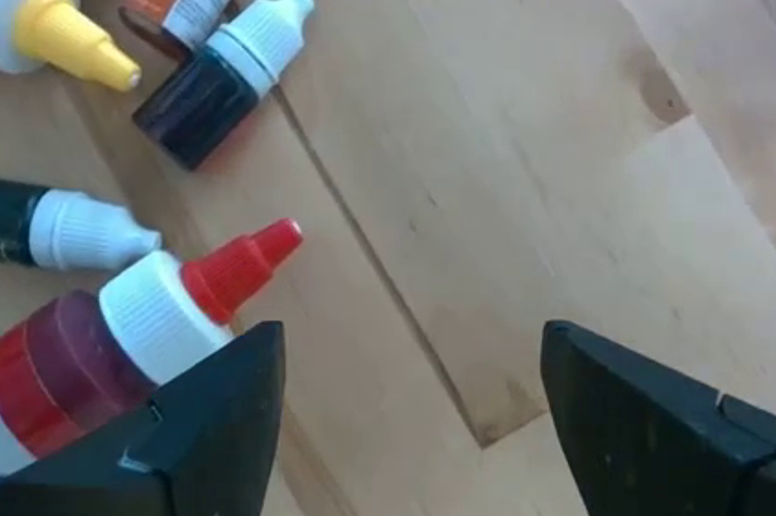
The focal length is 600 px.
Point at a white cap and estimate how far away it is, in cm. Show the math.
Pixel: (164, 334)
Endpoints: (120, 347), (189, 297)
Apparent size = √((189 − 120)² + (347 − 297)²) = 85 px
Physical size ≈ 1.6 cm
Distance = focal length × physical size / apparent size = 600 × 1.6 / 85 = 11.3 cm
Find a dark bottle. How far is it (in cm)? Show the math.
Pixel: (190, 115)
Endpoints: (207, 44), (261, 97)
Apparent size = √((261 − 207)² + (97 − 44)²) = 76 px
Physical size ≈ 1.6 cm
Distance = focal length × physical size / apparent size = 600 × 1.6 / 76 = 12.6 cm
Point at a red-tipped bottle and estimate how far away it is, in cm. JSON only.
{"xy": [100, 347], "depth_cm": 11.2}
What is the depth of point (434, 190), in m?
0.147
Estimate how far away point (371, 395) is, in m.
0.144
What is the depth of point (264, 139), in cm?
14.8
